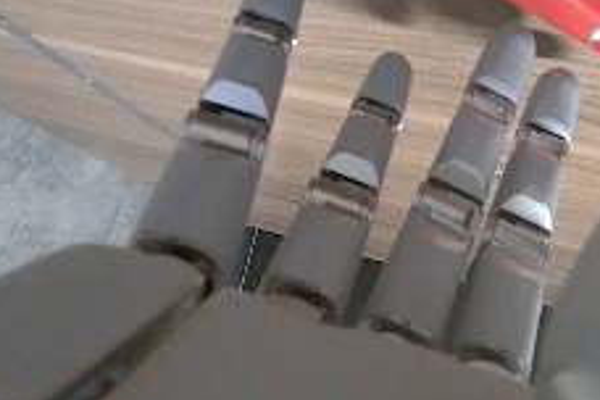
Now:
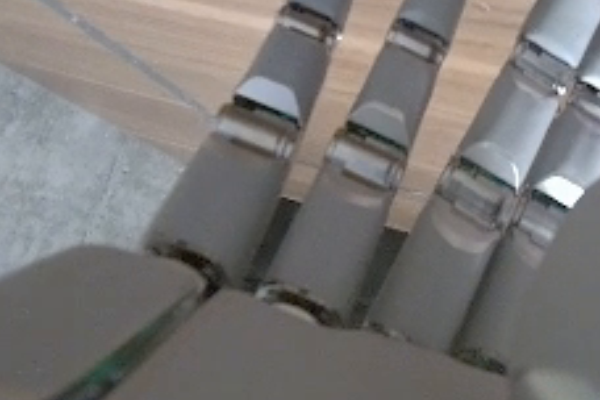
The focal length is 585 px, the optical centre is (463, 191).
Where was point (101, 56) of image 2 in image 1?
[110, 110]
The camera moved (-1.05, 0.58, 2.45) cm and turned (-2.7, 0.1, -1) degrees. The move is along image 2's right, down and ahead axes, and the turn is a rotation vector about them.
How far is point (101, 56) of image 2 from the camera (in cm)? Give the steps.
Match in image 1: (110, 110)
Lens distortion: small, but non-square pixels can throw off triangulation
Depth by eye ≈ 40.0 cm
